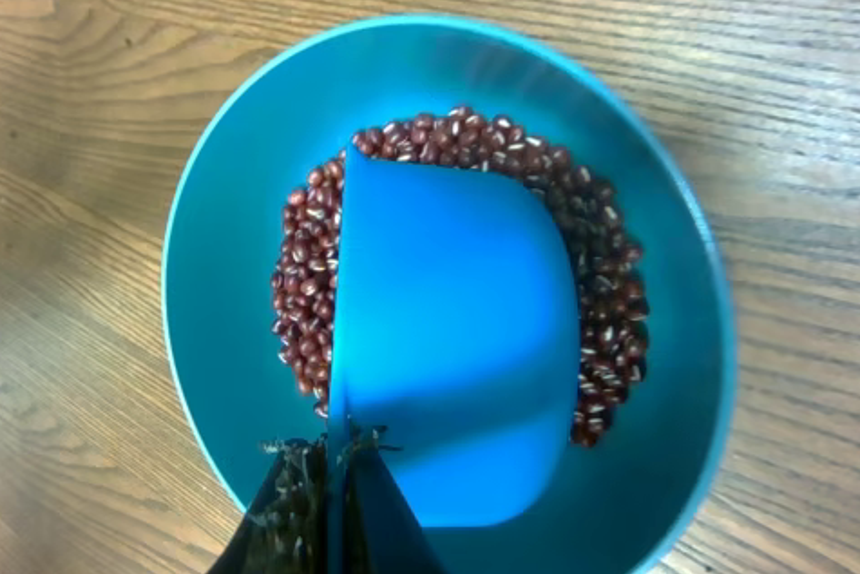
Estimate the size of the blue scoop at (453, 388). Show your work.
Actual size ≈ 6.9 cm
Edge pixels: (445, 525), (467, 171)
Size in pixels = sqrt((467 - 445)^2 + (525 - 171)^2) = 355 px
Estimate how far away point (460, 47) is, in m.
0.15
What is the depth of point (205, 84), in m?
0.32
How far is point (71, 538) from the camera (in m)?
0.43
